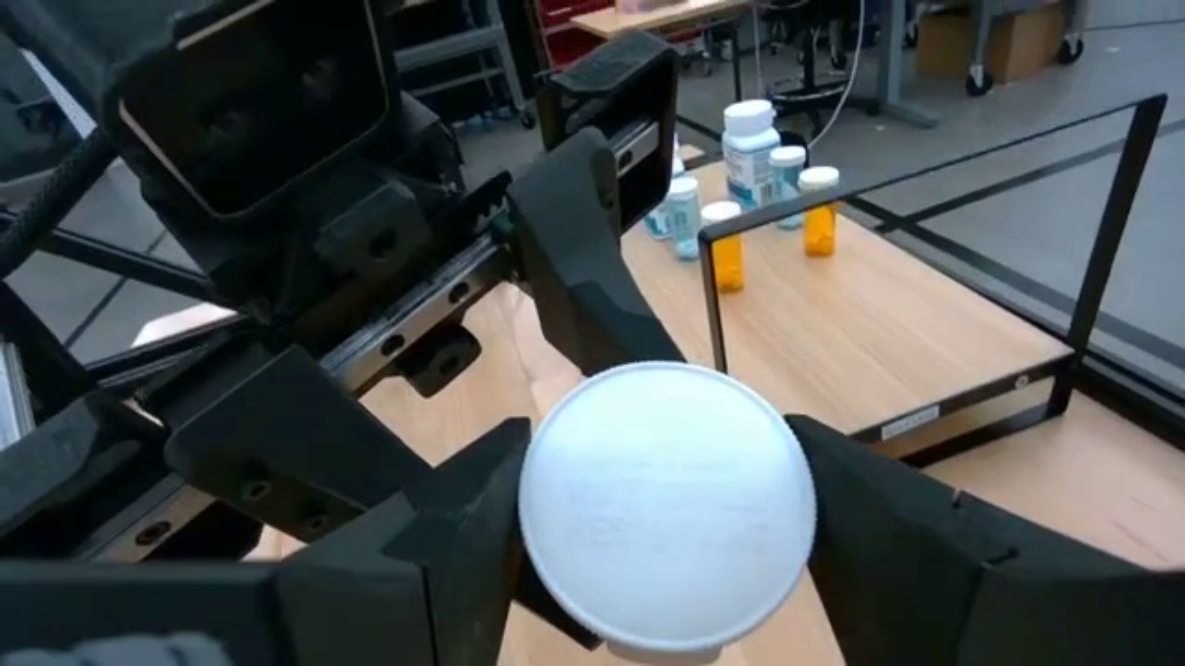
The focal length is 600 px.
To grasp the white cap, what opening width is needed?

~4.4 cm

